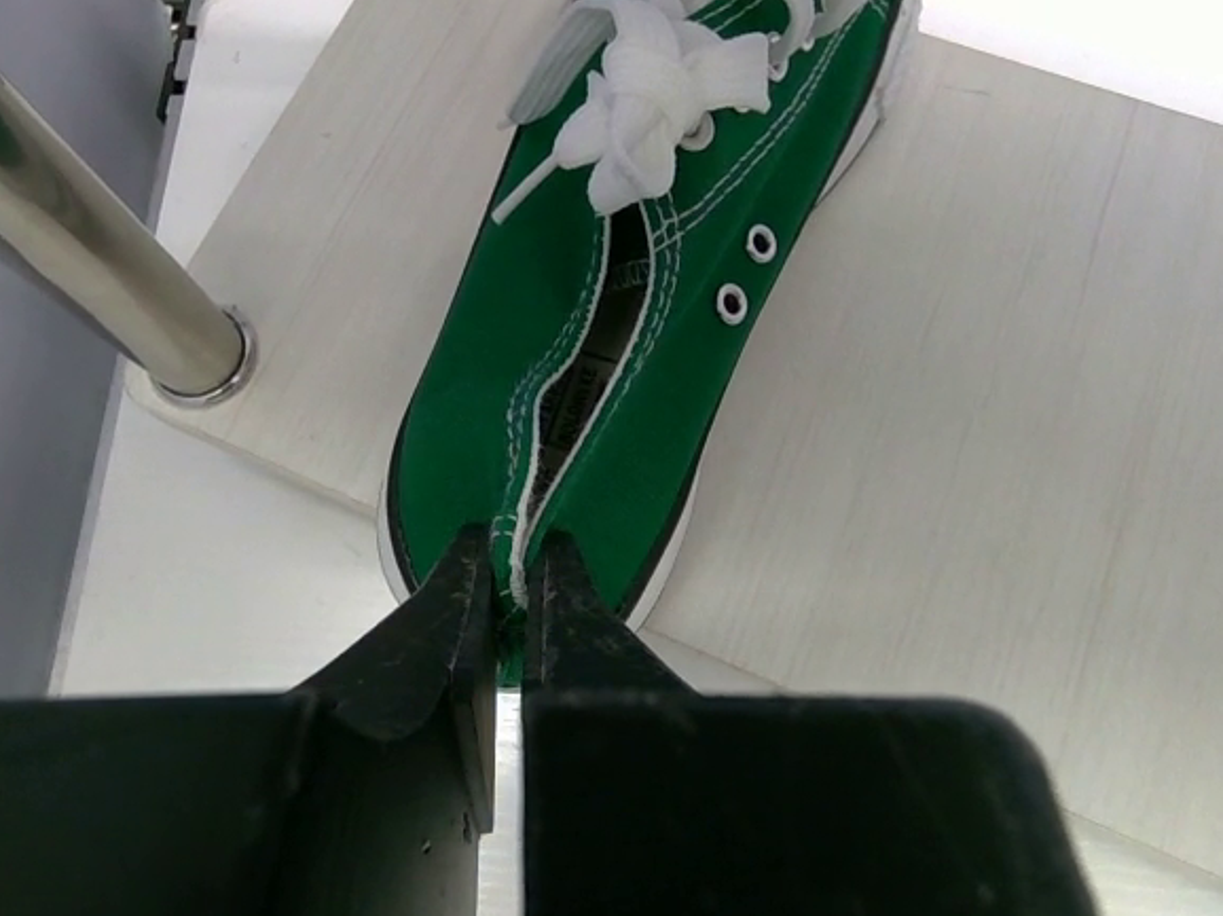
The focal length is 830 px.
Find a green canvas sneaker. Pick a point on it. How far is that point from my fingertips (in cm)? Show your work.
Where the fingertips would meet: at (519, 542), depth ≈ 14.9 cm
Green canvas sneaker: at (712, 81), depth ≈ 16.0 cm
Ahead = object depth − fingertip depth = 16.0 − 14.9 = 1.1 cm
Right of the fingertips ≈ 3.7 cm
Down from the fingertips ≈ -8.8 cm
Straight-line distance = √(ahead² + right² + down²) = √(1.1² + 3.7² + (-8.8)²) = 9.6 cm
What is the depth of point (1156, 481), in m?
0.21
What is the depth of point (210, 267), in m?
0.24
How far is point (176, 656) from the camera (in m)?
0.27
